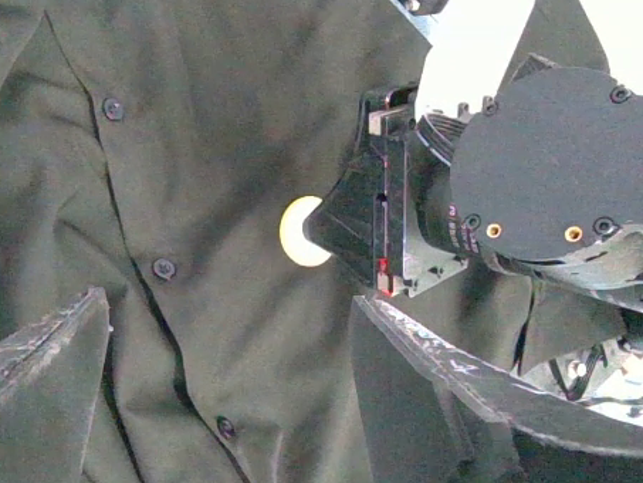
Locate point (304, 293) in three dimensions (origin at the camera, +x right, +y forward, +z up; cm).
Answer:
(-1.2, 38.0, -3.2)

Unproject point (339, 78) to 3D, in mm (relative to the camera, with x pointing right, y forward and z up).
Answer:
(10, 402, 106)

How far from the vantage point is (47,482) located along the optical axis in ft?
0.331

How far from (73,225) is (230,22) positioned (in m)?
0.157

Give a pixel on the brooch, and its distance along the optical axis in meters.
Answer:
(300,232), 0.380 meters

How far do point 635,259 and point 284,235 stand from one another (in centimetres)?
21.9

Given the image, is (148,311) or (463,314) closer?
(148,311)

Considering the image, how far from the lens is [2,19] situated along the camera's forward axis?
0.271m

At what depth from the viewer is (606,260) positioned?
18.3cm

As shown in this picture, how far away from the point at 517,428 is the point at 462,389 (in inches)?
0.67

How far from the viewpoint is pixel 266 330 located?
1.184 ft

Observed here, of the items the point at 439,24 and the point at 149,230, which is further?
the point at 149,230

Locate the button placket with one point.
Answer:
(162,267)

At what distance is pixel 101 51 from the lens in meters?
0.316

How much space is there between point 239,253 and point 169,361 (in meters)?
0.077

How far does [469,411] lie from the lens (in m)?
0.082

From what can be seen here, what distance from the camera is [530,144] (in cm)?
18.1

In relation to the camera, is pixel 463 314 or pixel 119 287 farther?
pixel 463 314

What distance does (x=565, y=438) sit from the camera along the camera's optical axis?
68 mm
